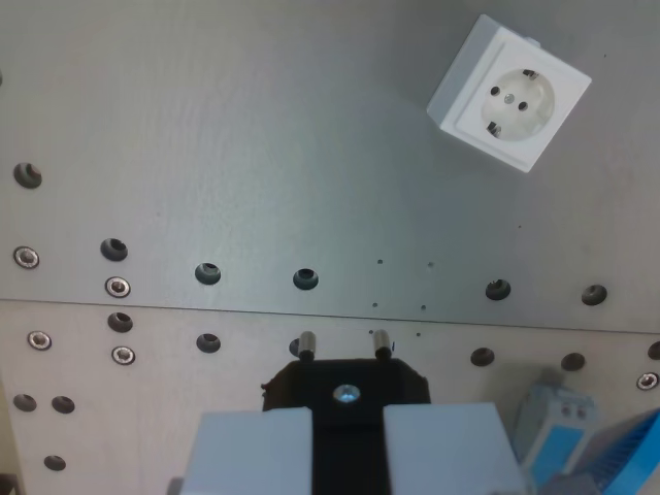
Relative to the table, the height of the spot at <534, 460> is 38 mm.
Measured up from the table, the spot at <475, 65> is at 45 mm.
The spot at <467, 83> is 48 mm above the table.
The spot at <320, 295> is 0 mm above the table.
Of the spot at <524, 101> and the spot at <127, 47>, the spot at <127, 47> is lower.
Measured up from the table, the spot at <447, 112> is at 46 mm.
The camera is 392 mm above the table.
